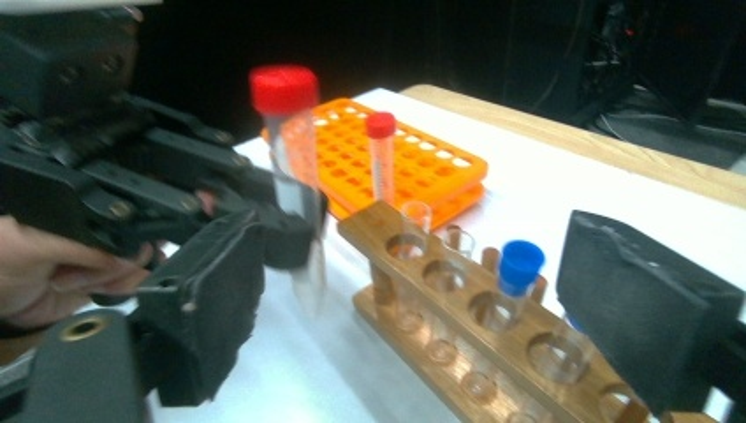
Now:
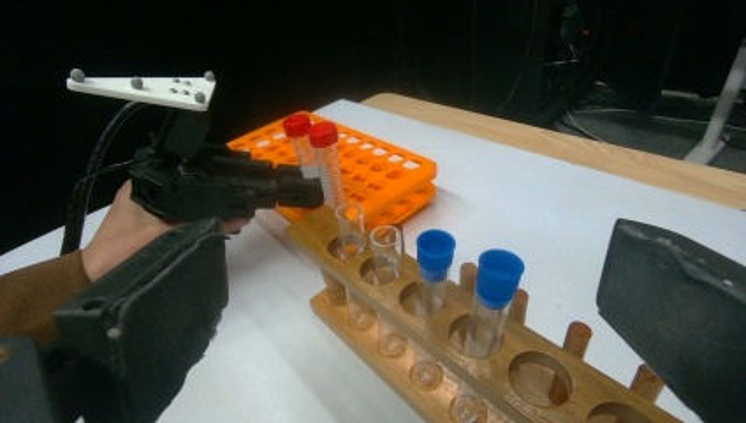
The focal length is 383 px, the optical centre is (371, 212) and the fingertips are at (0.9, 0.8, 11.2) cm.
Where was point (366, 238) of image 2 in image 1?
[431, 240]
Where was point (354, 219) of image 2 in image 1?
[418, 219]
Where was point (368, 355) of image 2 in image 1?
[414, 358]
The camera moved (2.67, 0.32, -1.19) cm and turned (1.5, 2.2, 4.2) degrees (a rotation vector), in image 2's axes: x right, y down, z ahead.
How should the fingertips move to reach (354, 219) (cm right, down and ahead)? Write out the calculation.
Same point in image 1: (418, 219)
Lens distortion: small
With the camera's turn undone = (418, 219) rotated by (-1.5, -2.2, -4.2) degrees = (404, 226)
Disparity in x = 404 - 354 = 50 px
Pixels from centre = 404 - 371 = 33 px
Depth = (focal length · move right - pixels from centre · move ahead) / disparity = (383 · 2.67 - 33 · (-1.19)) / 50 = (1022.61 - (-39.27)) / 50 = 1061.88 / 50 = 21.2 cm
Right of the camera = (x - centre x) · depth / focal length = (354 - 371) · 21.2 / 383 = -0.9 cm
Down from the camera = (y - centre y) · depth / focal length = (219 - 212) · 21.2 / 383 = 0.4 cm
From the fingertips = (right, down, depth) - fingertips = (-0.9, 0.4, 21.2) - (0.9, 0.8, 11.2) = (-1.8, -0.4, 10.0) cm
Is that point where the fingertips would close? no
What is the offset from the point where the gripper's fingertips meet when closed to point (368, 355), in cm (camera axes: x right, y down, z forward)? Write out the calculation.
Same point in image 1: (414, 358)
Lens distortion: small
With the camera's turn undone = (414, 358) rotated by (-1.5, -2.2, -4.2) degrees = (411, 366)
Disparity in x = 411 - 368 = 43 px
Pixels from centre = 411 - 371 = 40 px
Depth = (focal length · move right - pixels from centre · move ahead) / disparity = (383 · 2.67 - 40 · (-1.19)) / 43 = (1022.61 - (-47.6)) / 43 = 1070.21 / 43 = 24.9 cm
Right of the camera = (x - centre x) · depth / focal length = (368 - 371) · 24.9 / 383 = -0.2 cm
Down from the camera = (y - centre y) · depth / focal length = (355 - 212) · 24.9 / 383 = 9.3 cm
From the fingertips = (right, down, depth) - fingertips = (-0.2, 9.3, 24.9) - (0.9, 0.8, 11.2) = (-1.1, 8.5, 13.7) cm
Is that point where the fingertips would close? no
